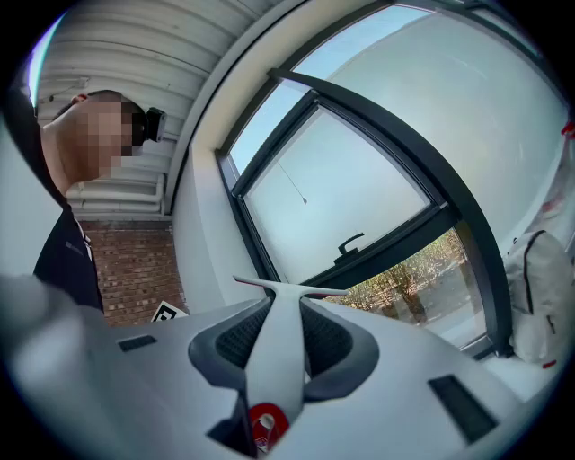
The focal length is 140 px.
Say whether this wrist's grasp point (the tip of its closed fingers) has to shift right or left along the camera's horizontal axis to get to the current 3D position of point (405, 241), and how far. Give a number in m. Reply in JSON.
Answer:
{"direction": "right", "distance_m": 0.429}

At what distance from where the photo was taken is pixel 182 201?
114.4cm

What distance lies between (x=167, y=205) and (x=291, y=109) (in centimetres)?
200.3

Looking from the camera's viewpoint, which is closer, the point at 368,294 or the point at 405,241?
the point at 405,241

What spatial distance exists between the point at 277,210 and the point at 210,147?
1.105m

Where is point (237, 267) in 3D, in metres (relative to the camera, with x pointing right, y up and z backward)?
(-0.265, -0.206, -0.722)

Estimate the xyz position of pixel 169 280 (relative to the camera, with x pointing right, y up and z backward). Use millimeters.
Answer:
(-1358, -591, -1257)

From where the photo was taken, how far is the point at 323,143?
0.635 meters

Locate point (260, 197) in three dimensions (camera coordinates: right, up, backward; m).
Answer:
(-0.178, 0.238, -0.945)

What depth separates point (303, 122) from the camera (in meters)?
0.691

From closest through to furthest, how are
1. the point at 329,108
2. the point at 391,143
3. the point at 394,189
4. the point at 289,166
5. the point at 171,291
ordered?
the point at 391,143 → the point at 394,189 → the point at 329,108 → the point at 289,166 → the point at 171,291

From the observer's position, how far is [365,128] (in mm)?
437

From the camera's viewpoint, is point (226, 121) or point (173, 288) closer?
point (226, 121)

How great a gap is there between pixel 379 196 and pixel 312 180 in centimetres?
34.0

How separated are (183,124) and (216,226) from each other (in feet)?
4.398

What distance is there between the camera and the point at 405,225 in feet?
1.277

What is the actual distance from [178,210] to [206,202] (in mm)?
853

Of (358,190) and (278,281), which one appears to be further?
(278,281)

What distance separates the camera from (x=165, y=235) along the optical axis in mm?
1499

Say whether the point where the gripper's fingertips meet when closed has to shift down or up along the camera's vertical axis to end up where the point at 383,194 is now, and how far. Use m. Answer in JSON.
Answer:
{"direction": "up", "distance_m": 0.202}

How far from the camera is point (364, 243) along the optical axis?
1.713 ft

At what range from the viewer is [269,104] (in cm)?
97.4

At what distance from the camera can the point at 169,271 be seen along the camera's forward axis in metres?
1.310

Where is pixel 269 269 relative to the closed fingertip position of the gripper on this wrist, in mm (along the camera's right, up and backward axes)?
(-80, -170, -657)

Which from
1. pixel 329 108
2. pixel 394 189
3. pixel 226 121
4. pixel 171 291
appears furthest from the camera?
pixel 171 291

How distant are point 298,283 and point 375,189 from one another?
2.023 ft

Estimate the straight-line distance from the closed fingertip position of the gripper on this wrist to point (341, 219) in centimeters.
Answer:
56.6
